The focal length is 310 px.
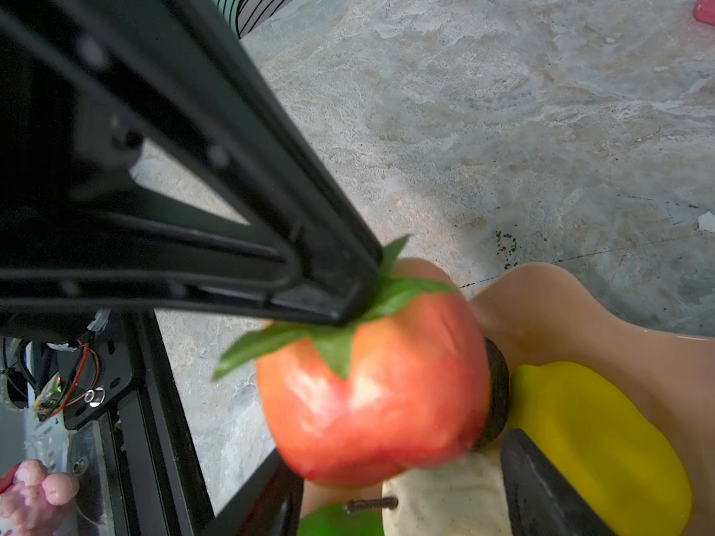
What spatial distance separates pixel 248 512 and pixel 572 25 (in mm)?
423

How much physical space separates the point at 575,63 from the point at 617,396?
0.953ft

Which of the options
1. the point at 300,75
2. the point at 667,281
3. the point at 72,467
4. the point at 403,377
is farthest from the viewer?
the point at 300,75

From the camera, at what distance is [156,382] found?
0.988 feet

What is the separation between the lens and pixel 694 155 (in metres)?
0.20

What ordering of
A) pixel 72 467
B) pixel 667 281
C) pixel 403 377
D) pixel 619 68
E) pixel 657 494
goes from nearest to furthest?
1. pixel 403 377
2. pixel 657 494
3. pixel 667 281
4. pixel 619 68
5. pixel 72 467

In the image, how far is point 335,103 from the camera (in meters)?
0.36

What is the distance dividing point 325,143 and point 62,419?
0.33 metres

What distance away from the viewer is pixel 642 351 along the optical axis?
14.0cm

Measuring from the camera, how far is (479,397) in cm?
6.4

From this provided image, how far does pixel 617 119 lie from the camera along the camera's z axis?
0.771 ft

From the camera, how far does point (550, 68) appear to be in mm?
276

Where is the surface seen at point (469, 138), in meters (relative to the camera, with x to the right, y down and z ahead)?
(0.106, -0.113, 0.280)

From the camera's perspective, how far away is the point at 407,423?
0.196 ft

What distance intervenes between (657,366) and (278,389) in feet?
0.59

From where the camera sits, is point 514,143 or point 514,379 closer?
point 514,379

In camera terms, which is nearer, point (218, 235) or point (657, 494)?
point (218, 235)

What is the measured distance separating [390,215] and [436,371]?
23.0 cm

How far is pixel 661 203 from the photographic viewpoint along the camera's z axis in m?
0.20

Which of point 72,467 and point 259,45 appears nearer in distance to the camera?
point 72,467

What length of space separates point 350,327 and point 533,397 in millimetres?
117

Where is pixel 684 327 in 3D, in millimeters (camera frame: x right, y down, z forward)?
(208, 36, 171)

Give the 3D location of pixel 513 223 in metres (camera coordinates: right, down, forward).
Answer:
(0.126, -0.034, 0.236)
